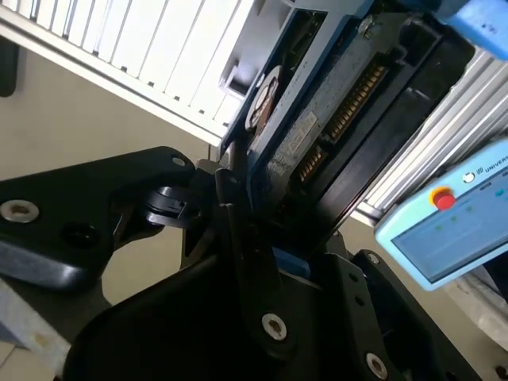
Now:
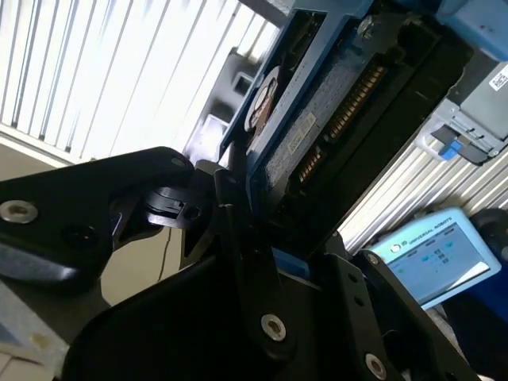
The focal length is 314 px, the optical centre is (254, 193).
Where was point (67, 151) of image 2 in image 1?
[95, 54]
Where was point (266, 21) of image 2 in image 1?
out of view
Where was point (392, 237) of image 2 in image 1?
[465, 164]
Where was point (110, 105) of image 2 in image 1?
out of view
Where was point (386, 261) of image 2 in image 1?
[456, 195]
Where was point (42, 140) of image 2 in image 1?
[66, 39]
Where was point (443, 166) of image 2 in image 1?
out of view
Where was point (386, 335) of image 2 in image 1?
on the gripper
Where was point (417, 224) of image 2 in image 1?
[498, 146]
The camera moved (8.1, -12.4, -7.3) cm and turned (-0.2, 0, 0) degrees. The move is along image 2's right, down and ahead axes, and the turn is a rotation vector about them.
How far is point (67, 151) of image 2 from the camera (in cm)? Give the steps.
In image 1: (95, 54)
Lens distortion: small
Without the rotation = (95, 54) rotated by (0.2, 0, 0) degrees = (95, 53)
Disparity in y = 53 − 151 = -98 px
Pixels from centre = 53 − 193 = -140 px
Depth = (focal length × move down − pixels from centre × move ahead) ÷ disparity = (314 × (-12.4) − (-140) × (-7.3)) ÷ (-98) = (-3893.6 − 1022) ÷ (-98) = -4915.6 ÷ (-98) = 50.2 cm
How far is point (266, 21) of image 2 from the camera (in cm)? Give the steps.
In image 1: out of view, so can't triangulate
Depth ≈ 40.5 cm
